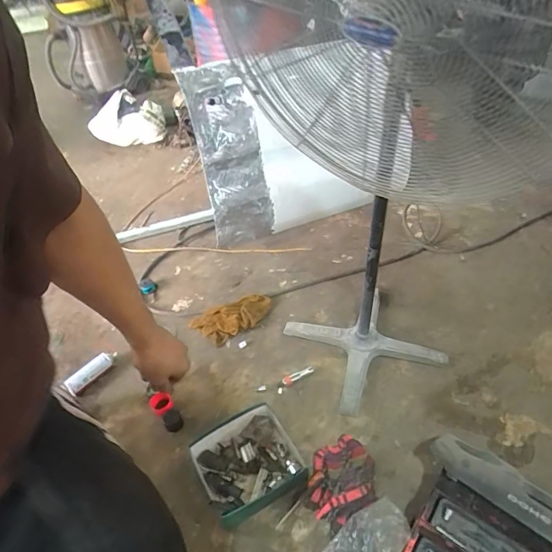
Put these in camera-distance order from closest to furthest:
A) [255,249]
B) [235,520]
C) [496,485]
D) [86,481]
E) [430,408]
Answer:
[86,481] → [496,485] → [235,520] → [430,408] → [255,249]

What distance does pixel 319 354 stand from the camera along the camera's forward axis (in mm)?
1563

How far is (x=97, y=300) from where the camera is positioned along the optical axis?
0.53 metres

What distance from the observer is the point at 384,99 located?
1.00 m

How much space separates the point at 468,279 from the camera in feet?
5.80

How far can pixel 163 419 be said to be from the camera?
1412 millimetres

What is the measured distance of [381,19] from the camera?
0.70 metres

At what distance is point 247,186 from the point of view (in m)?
2.00

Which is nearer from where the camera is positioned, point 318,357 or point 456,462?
point 456,462

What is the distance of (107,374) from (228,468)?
0.61m

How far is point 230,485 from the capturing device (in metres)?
1.23

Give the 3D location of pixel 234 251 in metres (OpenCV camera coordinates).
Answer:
(-0.203, -0.121, 2.080)

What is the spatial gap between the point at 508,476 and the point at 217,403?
2.904 ft

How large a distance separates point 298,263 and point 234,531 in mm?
1115

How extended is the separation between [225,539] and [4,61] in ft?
4.07

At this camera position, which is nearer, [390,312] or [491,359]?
[491,359]

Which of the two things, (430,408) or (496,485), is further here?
(430,408)

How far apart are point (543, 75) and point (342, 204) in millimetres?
1211

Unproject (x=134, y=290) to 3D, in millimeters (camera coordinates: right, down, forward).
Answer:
(-180, 18, 544)

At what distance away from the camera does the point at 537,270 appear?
1715 millimetres

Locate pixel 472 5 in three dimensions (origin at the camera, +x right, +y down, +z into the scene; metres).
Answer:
(0.314, -0.431, 0.683)

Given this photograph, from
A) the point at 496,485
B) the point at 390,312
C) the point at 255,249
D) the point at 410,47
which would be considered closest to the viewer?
the point at 410,47

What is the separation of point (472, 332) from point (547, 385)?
28.3 cm
